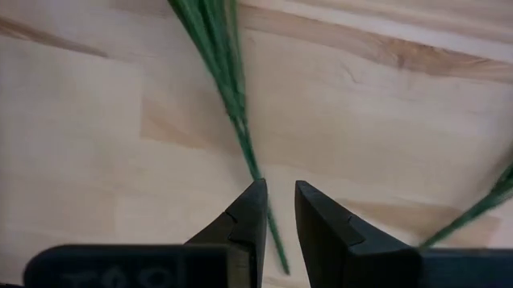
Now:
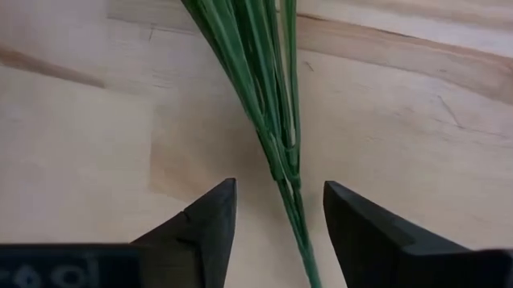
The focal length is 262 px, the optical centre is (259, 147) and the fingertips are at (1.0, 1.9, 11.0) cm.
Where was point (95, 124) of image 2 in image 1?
[97, 86]
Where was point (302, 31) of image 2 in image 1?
[246, 16]
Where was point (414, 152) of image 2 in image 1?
[327, 100]
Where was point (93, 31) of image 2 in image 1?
[97, 15]
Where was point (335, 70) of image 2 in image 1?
[270, 42]
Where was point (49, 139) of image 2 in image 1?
[58, 98]
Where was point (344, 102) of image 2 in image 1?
[278, 65]
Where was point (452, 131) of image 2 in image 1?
[350, 84]
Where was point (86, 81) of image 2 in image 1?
[91, 52]
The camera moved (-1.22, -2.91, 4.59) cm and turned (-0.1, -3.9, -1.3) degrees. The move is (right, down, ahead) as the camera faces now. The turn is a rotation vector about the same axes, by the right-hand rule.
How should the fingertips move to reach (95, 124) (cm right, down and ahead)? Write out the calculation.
In image 1: (97, 86)
Lens distortion: small
With the camera's turn undone = (97, 86) rotated by (0.1, 3.9, 1.3) degrees = (122, 85)
Disparity in y = 85 - 124 = -39 px
Pixels from centre = 85 - 147 = -62 px
Depth = (focal length · move down - pixels from centre · move ahead) / disparity = (262 · (-2.91) - (-62) · 4.59) / (-39) = (-762.42 - (-284.58)) / (-39) = -477.84 / (-39) = 12.3 cm
Right of the camera = (x - centre x) · depth / focal length = (95 - 259) · 12.3 / 262 = -7.7 cm
Down from the camera = (y - centre y) · depth / focal length = (124 - 147) · 12.3 / 262 = -1.1 cm
Offset = (right, down, depth) - fingertips = (-7.7, -1.1, 12.3) - (1.0, 1.9, 11.0) = (-8.7, -3.0, 1.3) cm
Would the fingertips close on that exact spot? no
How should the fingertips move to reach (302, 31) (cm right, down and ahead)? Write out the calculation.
In image 1: (246, 16)
Lens distortion: small
With the camera's turn undone = (246, 16) rotated by (0.1, 3.9, 1.3) degrees = (267, 15)
Disparity in x = 267 - 302 = -35 px
Pixels from centre = 267 - 259 = 8 px
Depth = (focal length · move right - pixels from centre · move ahead) / disparity = (262 · (-1.22) - 8 · 4.59) / (-35) = (-319.64 - 36.72) / (-35) = -356.36 / (-35) = 10.2 cm
Right of the camera = (x - centre x) · depth / focal length = (302 - 259) · 10.2 / 262 = 1.7 cm
Down from the camera = (y - centre y) · depth / focal length = (31 - 147) · 10.2 / 262 = -4.5 cm
Offset = (right, down, depth) - fingertips = (1.7, -4.5, 10.2) - (1.0, 1.9, 11.0) = (0.7, -6.4, -0.8) cm
Would the fingertips close on that exact spot? no
